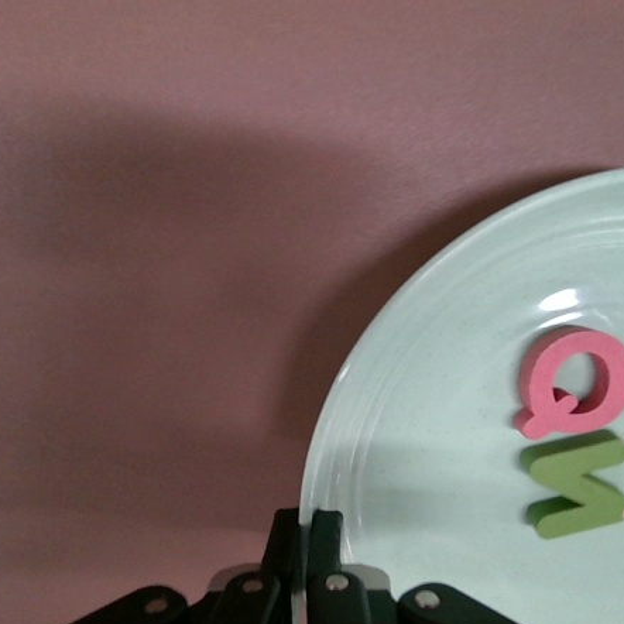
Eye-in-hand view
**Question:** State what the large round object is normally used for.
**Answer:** It is a plate, normally used for serving or holding food.

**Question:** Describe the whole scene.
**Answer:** A pale green, glossy plate sits on a dull pink surface, partly cut off by the right and bottom of the view. On it are a pink letter Q and a green zigzag-shaped letter. Black gripper fingers at the bottom are at the plate's rim, and soft shadows fall across the surface to the left.

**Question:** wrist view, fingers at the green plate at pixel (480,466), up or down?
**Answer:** up

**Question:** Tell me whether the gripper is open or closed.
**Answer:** Nearly closed, on the plate's rim.

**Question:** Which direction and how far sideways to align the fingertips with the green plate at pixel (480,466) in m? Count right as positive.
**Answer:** +0.054

